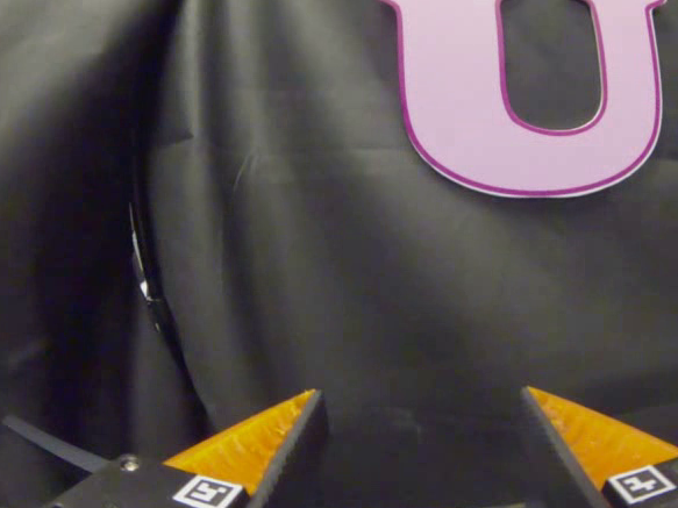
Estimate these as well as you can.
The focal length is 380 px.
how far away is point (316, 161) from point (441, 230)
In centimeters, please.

They're about 13 centimeters apart.

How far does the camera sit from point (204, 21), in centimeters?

30 centimeters, roughly.

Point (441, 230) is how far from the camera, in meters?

0.31 meters, roughly.

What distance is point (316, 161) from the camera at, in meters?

Close to 0.32 meters.

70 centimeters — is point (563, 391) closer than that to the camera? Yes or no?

yes

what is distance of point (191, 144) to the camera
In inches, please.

Depth: 13 inches.

